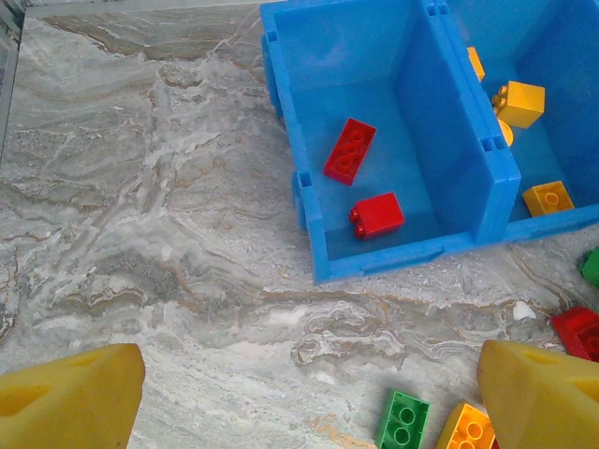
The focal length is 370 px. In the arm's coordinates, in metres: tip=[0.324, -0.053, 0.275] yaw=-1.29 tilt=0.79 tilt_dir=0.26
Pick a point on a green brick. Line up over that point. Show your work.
Green brick: pixel (404, 415)
Spot straight below the gripper: (305, 359)
Gap right in the picture: about 0.084 m
Gap up in the picture: about -0.046 m
Picture right, in the arm's axes = (cos(yaw), sin(yaw)) = (cos(-1.29), sin(-1.29)) = (0.277, -0.961)
Picture up, in the arm's axes = (-sin(yaw), cos(yaw)) = (0.961, 0.277)
Move = gap right * picture right + gap up * picture up = 0.084 * (0.277, -0.961) + (-0.046) * (0.961, 0.277) = (-0.021, -0.093) m
Target = tip + move = (0.324, -0.053) + (-0.021, -0.093) = (0.303, -0.146) m
Length of the move = sqrt((-0.021)^2 + (-0.093)^2) = 0.095 m
Lined up to begin with (within 0.02 m)? 0.095 >= 0.02, so no
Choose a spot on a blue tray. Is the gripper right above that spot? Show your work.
Blue tray: pixel (381, 63)
Spot straight below the gripper: (305, 359)
Gap right in the picture: about 0.083 m
Gap up in the picture: about 0.304 m
Picture right, in the arm's axes = (cos(yaw), sin(yaw)) = (cos(-1.29), sin(-1.29)) = (0.277, -0.961)
Picture up, in the arm's axes = (-sin(yaw), cos(yaw)) = (0.961, 0.277)
Move = gap right * picture right + gap up * picture up = 0.083 * (0.277, -0.961) + 0.304 * (0.961, 0.277) = (0.315, 0.004) m
Target = tip + move = (0.324, -0.053) + (0.315, 0.004) = (0.639, -0.049) m
Length of the move = sqrt(0.315^2 + 0.004^2) = 0.315 m
Lined up (within 0.02 m)? 0.315 >= 0.02, so no
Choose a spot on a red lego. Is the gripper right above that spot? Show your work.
Red lego: pixel (343, 163)
Spot straight below the gripper: (305, 359)
Gap right in the picture: about 0.040 m
Gap up in the picture: about 0.192 m
Picture right, in the arm's axes = (cos(yaw), sin(yaw)) = (cos(-1.29), sin(-1.29)) = (0.277, -0.961)
Picture up, in the arm's axes = (-sin(yaw), cos(yaw)) = (0.961, 0.277)
Move = gap right * picture right + gap up * picture up = 0.040 * (0.277, -0.961) + 0.192 * (0.961, 0.277) = (0.196, 0.015) m
Target = tip + move = (0.324, -0.053) + (0.196, 0.015) = (0.520, -0.038) m
Length of the move = sqrt(0.196^2 + 0.015^2) = 0.197 m
Lined up (within 0.02 m)? 0.197 >= 0.02, so no
